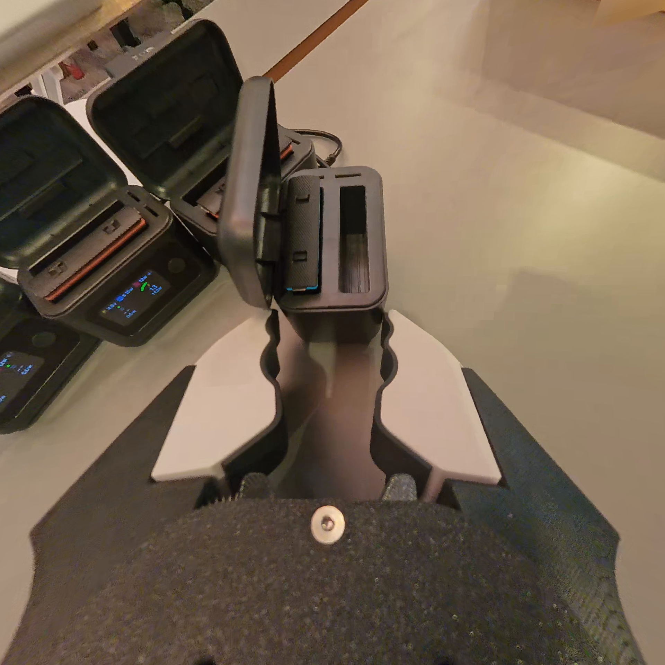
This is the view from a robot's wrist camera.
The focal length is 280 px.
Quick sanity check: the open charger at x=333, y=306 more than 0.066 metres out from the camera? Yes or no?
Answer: yes
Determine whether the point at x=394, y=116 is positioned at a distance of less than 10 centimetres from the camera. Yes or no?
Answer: no
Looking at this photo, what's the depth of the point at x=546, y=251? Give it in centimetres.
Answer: 16.3 centimetres
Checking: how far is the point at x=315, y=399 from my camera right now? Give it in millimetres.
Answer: 148 millimetres
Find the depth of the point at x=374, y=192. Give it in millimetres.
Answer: 126 millimetres
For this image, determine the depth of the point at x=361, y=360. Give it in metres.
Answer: 0.153 metres
